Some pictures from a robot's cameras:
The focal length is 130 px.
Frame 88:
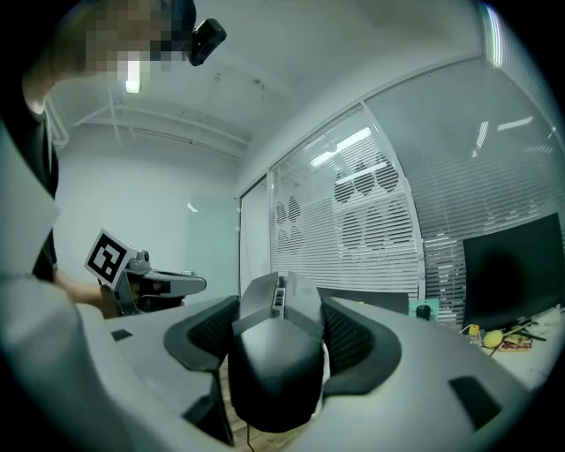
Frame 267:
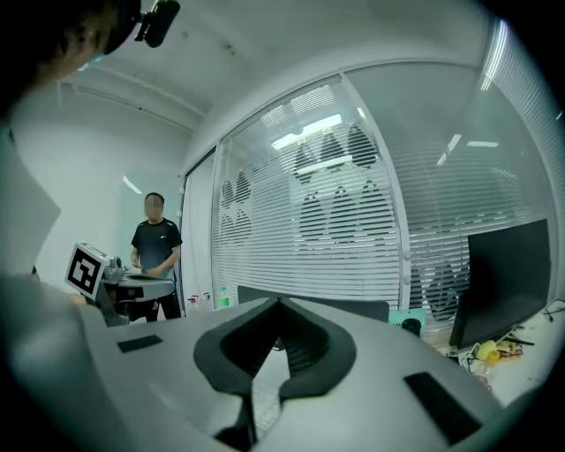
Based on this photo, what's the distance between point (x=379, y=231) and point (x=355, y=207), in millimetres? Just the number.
147
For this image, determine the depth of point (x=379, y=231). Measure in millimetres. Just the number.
478
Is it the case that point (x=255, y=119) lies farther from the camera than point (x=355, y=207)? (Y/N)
Y
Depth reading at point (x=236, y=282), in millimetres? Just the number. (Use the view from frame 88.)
1940
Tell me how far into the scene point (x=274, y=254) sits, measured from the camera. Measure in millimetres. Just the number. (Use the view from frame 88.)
1386
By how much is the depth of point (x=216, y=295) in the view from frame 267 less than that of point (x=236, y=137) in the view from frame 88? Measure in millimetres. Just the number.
1011
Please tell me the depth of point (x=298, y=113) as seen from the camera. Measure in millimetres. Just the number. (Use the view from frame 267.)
724
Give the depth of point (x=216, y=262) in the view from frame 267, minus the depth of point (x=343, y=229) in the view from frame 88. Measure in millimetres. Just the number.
146
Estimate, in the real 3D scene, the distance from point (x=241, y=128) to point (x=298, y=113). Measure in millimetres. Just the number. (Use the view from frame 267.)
569
